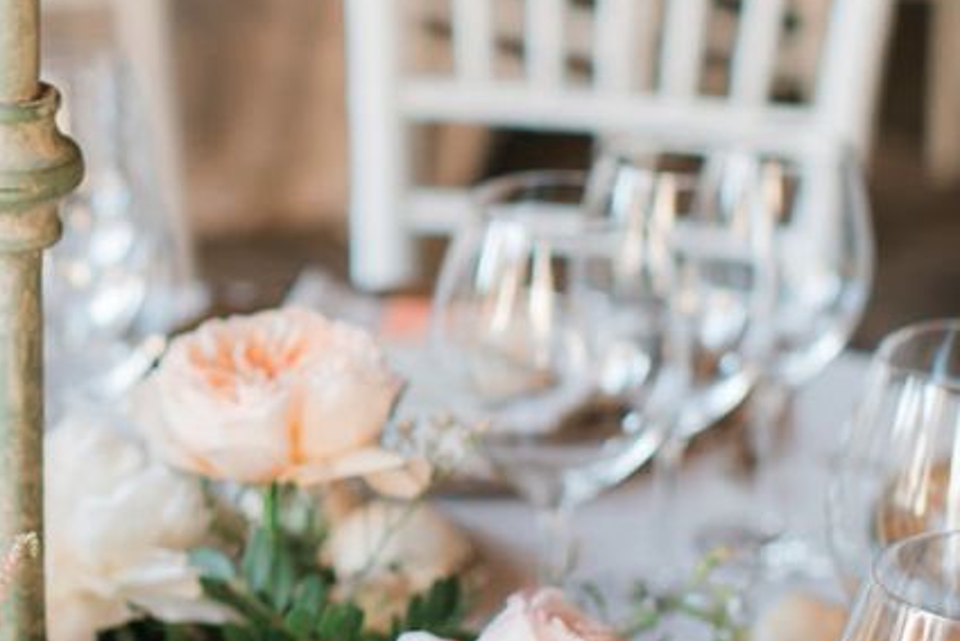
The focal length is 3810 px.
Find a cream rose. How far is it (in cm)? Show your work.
Location: (277, 404)
Edges: (141, 383), (426, 465)
Size in pixels = √((426 - 141)² + (465 - 383)²) = 297 px
Actual size ≈ 10.0 cm
Distance = focal length × actual size / size in pixels = 3810 × 10.0 / 297 = 128.3 cm
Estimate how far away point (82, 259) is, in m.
1.644
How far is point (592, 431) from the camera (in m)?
1.505
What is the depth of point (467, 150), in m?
3.897
